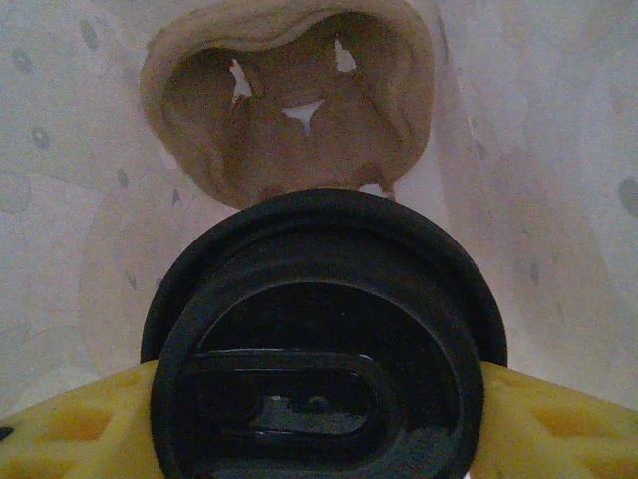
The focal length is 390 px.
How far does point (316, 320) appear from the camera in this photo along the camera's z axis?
0.076 meters

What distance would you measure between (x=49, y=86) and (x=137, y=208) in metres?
0.080

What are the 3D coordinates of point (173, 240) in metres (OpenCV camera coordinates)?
(-0.085, 0.003, 0.221)

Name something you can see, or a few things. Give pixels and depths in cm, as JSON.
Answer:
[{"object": "moulded pulp cup carrier", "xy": [290, 111], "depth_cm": 18.1}, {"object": "takeout coffee", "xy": [324, 340], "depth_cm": 7.7}]

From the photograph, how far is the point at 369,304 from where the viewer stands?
0.075 meters

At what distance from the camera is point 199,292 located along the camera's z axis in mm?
77

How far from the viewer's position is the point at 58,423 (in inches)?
2.73

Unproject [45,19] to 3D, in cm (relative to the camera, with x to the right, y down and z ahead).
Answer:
(-14.6, -11.4, 20.3)

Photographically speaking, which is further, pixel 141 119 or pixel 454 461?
pixel 141 119

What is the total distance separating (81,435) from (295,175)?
0.136 m

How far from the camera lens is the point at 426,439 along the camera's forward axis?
0.079 m

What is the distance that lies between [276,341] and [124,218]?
0.180m

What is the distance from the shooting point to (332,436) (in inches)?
3.19

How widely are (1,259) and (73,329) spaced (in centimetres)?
5.9

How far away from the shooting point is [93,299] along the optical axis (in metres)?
0.231

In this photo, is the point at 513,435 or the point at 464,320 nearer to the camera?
the point at 513,435

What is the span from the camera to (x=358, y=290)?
2.92 inches
